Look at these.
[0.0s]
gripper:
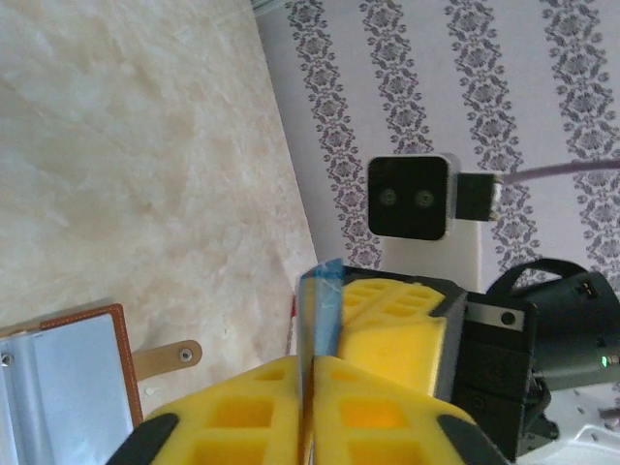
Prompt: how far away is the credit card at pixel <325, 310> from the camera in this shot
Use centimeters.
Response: 10.2 centimeters.

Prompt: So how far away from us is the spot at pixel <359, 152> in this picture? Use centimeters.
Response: 71.7 centimeters.

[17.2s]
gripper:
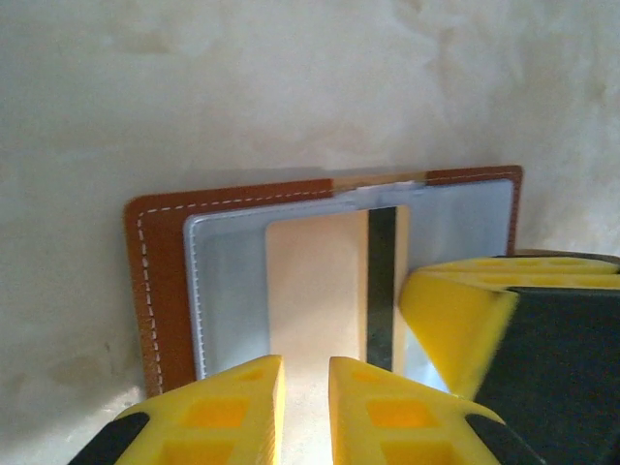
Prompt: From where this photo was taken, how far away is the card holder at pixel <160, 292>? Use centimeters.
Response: 9.1 centimeters.

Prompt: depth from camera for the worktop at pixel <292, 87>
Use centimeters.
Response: 10.5 centimeters.

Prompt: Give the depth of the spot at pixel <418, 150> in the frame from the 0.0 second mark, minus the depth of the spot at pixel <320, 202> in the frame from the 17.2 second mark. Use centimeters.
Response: 57.0 centimeters.

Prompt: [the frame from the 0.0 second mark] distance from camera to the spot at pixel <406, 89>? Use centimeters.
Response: 67.2 centimeters.

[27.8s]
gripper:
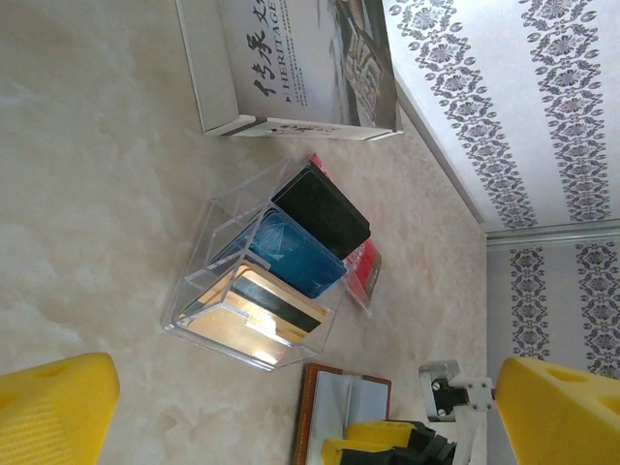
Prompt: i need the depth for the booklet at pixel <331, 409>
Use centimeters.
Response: 33.8 centimeters.

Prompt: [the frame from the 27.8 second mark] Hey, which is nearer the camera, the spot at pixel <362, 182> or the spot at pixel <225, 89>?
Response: The spot at pixel <225, 89>.

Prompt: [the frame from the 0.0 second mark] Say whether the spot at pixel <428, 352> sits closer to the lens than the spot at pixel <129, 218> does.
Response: Yes.

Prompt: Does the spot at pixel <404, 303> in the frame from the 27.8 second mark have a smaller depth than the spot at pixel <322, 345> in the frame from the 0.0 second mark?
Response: No.

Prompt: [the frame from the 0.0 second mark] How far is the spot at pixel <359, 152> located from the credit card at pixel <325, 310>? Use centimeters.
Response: 64.7 centimeters.

